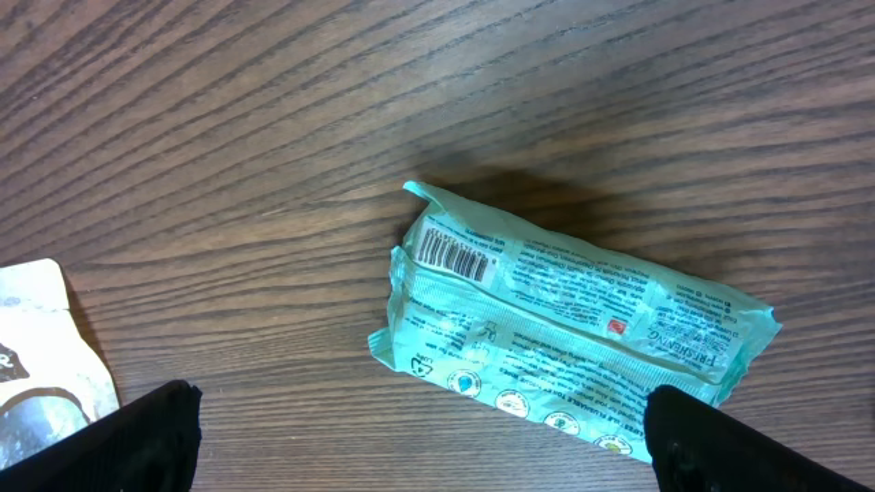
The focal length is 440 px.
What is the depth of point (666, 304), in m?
0.13
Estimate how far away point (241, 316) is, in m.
0.21
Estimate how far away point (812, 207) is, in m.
0.14
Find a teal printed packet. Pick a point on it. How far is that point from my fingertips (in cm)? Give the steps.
Where the fingertips would meet: at (432, 406), depth ≈ 9.5 cm
Teal printed packet: at (544, 323), depth ≈ 14.4 cm
Forward = object depth - fingertip depth = 14.4 - 9.5 = 4.9 cm
Right of the fingertips ≈ 3.6 cm
Down from the fingertips ≈ -0.9 cm
Total distance = √(forward² + right² + down²) = √(4.9² + 3.6² + (-0.9)²) = 6.1 cm
